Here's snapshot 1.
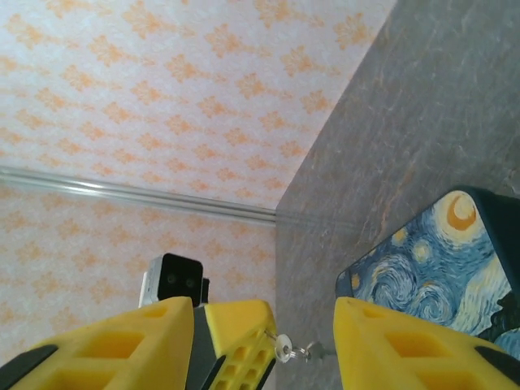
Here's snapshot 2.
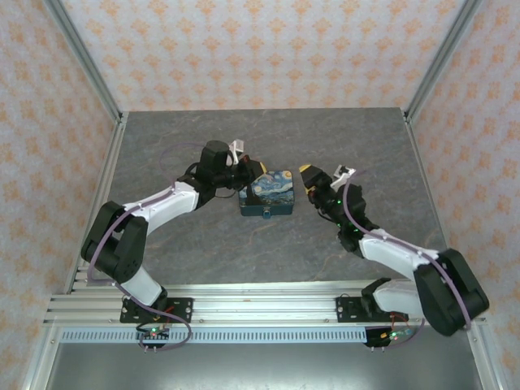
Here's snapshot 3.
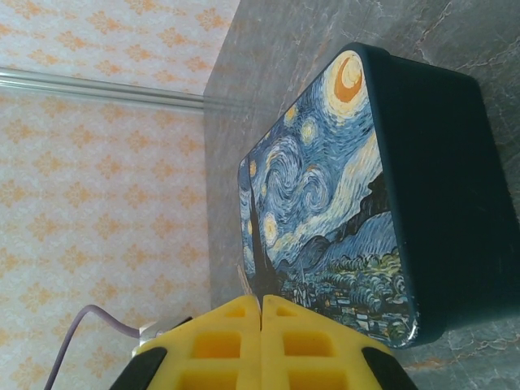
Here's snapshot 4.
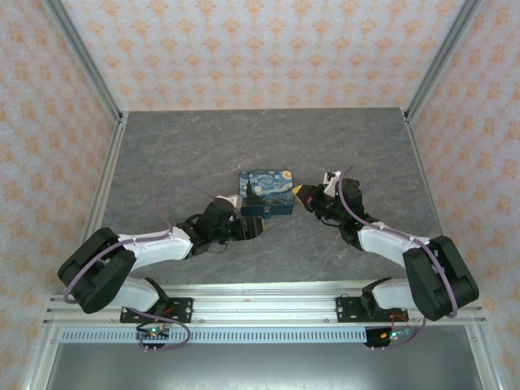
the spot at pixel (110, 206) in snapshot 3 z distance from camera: 29.0 in.
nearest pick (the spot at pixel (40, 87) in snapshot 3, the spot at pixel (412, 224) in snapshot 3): The spot at pixel (412, 224) in snapshot 3.
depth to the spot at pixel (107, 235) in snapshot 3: 28.3 in.
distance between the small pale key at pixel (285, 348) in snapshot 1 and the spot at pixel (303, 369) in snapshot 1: 16.0 in.
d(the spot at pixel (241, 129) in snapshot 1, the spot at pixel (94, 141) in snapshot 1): 13.5 in.
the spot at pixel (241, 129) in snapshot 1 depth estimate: 26.3 in.
